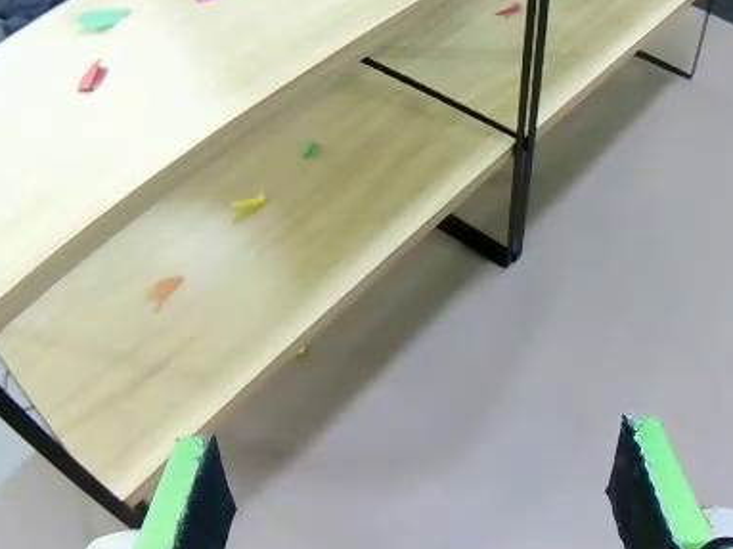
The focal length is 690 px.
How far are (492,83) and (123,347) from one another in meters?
0.376

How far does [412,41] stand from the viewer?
636 mm

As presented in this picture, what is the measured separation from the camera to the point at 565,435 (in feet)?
1.810

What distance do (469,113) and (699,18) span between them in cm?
58.6

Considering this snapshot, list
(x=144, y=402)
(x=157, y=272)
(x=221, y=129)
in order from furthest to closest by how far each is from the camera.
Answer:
(x=157, y=272) → (x=144, y=402) → (x=221, y=129)

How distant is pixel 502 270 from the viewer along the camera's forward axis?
0.659 meters

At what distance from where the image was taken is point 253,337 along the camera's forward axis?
0.448 meters

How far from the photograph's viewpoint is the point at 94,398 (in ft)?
1.410

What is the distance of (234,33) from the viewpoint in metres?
0.347

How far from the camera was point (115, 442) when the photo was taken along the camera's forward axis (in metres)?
0.409

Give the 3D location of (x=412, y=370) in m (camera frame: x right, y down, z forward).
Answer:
(0.040, 0.084, 0.603)

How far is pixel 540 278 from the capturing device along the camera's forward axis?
650 mm

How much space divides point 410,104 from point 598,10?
0.808 ft

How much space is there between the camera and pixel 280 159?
1.803ft

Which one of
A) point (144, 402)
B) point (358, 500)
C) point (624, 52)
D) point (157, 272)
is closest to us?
point (144, 402)

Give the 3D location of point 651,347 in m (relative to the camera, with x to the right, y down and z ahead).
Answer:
(0.258, 0.067, 0.591)

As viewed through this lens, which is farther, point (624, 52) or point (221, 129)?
point (624, 52)

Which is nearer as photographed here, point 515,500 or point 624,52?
point 515,500

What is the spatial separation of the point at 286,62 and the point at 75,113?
109mm

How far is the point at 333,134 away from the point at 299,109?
48mm

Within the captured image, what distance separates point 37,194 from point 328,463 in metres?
0.350

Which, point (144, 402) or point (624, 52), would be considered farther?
point (624, 52)

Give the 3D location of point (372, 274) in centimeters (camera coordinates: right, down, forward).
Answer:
(0.4, 0.0, 47.6)
